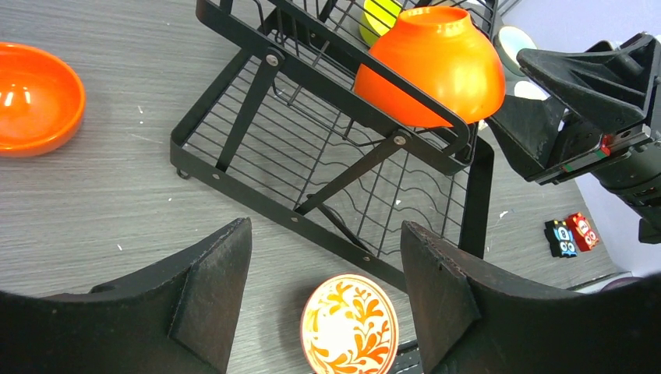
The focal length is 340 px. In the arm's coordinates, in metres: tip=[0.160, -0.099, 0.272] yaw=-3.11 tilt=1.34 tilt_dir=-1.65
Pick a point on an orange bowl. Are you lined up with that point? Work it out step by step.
Orange bowl: at (42, 89)
Where the gripper would land if lowered straight down: (223, 299)
Offset right in the image ~ -0.208 m
Offset up in the image ~ 0.185 m
Image right, in the arm's axes = (cos(yaw), sin(yaw)) = (cos(-3.11), sin(-3.11)) = (-1.000, -0.032)
Image up, in the arm's axes = (-sin(yaw), cos(yaw)) = (0.032, -1.000)
Move = offset right * image right + offset up * image up = -0.208 * (-1.000, -0.032) + 0.185 * (0.032, -1.000) = (0.214, -0.178) m
Target = tip + move = (0.160, -0.099) + (0.214, -0.178) = (0.374, -0.277) m
Distance to move = sqrt(0.214**2 + (-0.178)**2) = 0.278 m
Lined up (within 0.02 m)? 0.278 >= 0.02, so no
